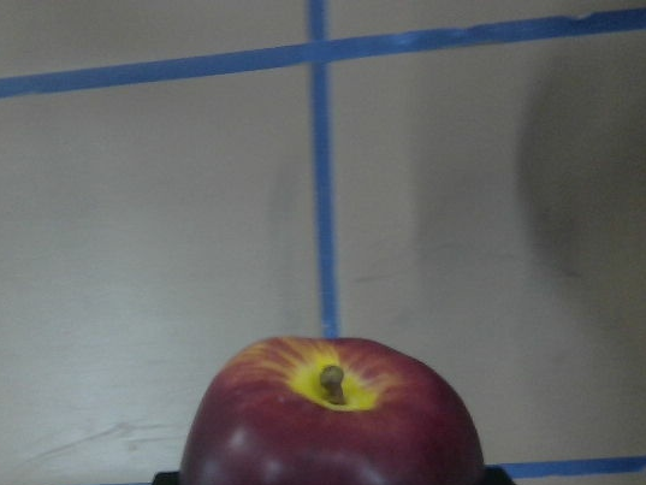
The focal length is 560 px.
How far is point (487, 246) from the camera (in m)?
0.297
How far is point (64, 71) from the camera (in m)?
0.292
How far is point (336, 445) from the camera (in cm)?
12.6
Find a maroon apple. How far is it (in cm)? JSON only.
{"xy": [332, 462], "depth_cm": 12.4}
